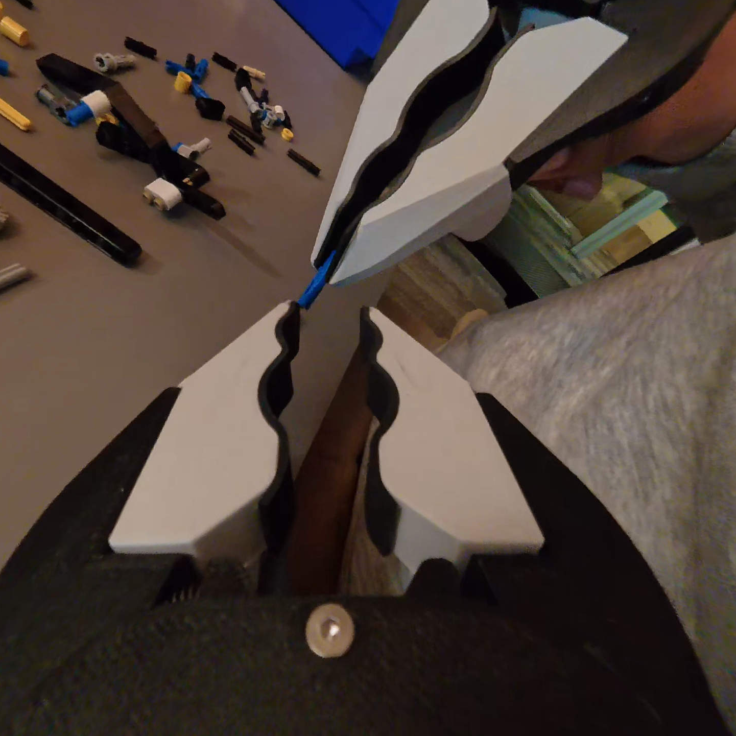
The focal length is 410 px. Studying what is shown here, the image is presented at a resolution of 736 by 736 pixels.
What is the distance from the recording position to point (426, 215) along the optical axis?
0.12 m

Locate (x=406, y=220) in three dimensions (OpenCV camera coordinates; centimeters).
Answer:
(1.1, -4.6, 12.6)

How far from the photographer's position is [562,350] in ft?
0.66

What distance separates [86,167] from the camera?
6.21 inches

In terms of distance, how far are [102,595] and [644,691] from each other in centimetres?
7.0

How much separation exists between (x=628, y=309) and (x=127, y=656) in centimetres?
21.9

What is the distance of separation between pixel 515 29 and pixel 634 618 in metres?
0.17

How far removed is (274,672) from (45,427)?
0.342 feet

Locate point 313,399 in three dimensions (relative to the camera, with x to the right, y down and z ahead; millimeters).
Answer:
(-25, 13, 178)

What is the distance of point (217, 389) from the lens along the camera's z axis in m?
0.09

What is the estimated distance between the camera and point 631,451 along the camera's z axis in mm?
151

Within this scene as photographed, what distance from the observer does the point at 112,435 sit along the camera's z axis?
4.75 inches

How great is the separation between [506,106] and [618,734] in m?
0.13

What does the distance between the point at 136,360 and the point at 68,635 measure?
0.331 ft

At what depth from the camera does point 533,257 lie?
17.05 inches

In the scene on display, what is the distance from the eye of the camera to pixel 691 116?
6.02 inches

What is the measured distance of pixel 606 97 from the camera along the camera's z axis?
0.347ft

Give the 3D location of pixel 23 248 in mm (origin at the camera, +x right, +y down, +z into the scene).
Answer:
(-116, -41, 128)
